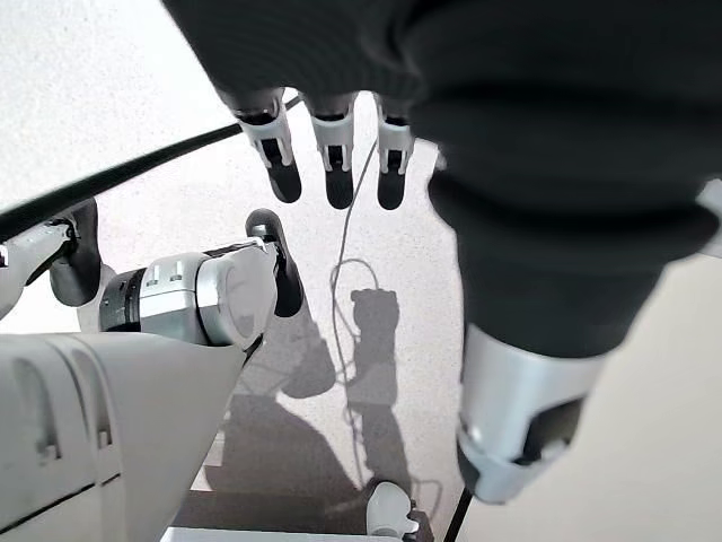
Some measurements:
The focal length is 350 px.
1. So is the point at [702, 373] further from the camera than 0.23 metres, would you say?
Yes
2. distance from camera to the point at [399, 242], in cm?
~63.5 centimetres
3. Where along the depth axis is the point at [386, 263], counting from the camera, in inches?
~25.3 inches
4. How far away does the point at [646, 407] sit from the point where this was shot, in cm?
~46.0 centimetres
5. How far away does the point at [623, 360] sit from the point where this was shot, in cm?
~51.0 centimetres
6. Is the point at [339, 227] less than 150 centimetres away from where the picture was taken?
Yes
